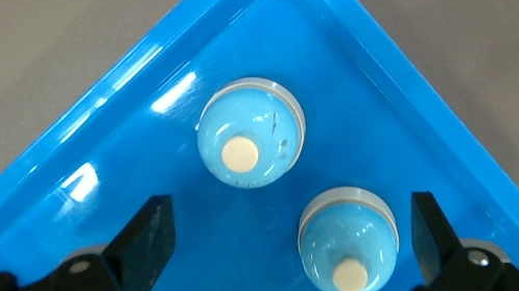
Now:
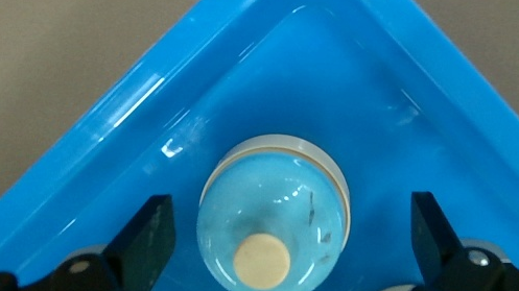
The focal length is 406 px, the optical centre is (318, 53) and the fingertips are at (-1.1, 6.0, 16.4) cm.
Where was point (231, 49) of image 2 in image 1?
[222, 16]
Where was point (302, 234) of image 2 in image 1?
[267, 139]
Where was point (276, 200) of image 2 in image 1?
[252, 118]
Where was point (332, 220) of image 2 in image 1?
[289, 132]
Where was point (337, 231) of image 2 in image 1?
[292, 139]
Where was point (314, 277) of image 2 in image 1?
[275, 172]
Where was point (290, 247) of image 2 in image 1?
[259, 146]
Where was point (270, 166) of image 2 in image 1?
[249, 96]
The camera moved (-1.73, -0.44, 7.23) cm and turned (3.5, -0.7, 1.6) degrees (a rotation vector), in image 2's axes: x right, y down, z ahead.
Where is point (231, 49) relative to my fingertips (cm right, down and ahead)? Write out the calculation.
Match in image 1: (222, 16)
Lens distortion: small
With the camera's turn undone = (222, 16) rotated by (-3.5, 0.7, -1.6) degrees = (227, 44)
Disparity in y = 44 - 49 = -5 px, too small to triangulate
Depth: about 16.0 cm
Right of the camera = (x - centre x) * depth / focal length = (231 - 318) * 16.0 / 406 = -3.4 cm
Down from the camera = (y - centre y) * depth / focal length = (49 - 53) * 16.0 / 406 = -0.2 cm
From the fingertips = (right, down, depth) - fingertips = (-3.4, -0.2, 16.0) - (-1.1, 6.0, 16.4) = (-2.3, -6.2, -0.4) cm
Would the fingertips close on that exact spot? no
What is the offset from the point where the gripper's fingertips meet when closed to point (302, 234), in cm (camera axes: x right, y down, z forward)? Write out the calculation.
Match in image 1: (267, 139)
Lens distortion: small
With the camera's turn undone = (267, 139) rotated by (-3.5, 0.7, -1.6) degrees = (274, 166)
Disparity in y = 166 - 234 = -68 px
Pixels from centre = 166 - 53 = 113 px
Depth = (focal length * move down - pixels from centre * move ahead) / disparity = (406 * (-0.44) - 113 * 7.23) / (-68) = (-178.64 - 816.99) / (-68) = -995.63 / (-68) = 14.6 cm
Right of the camera = (x - centre x) * depth / focal length = (302 - 318) * 14.6 / 406 = -0.6 cm
Down from the camera = (y - centre y) * depth / focal length = (234 - 53) * 14.6 / 406 = 6.5 cm
From the fingertips = (right, down, depth) - fingertips = (-0.6, 6.5, 14.6) - (-1.1, 6.0, 16.4) = (0.5, 0.5, -1.8) cm
Would the fingertips close on that exact spot? yes
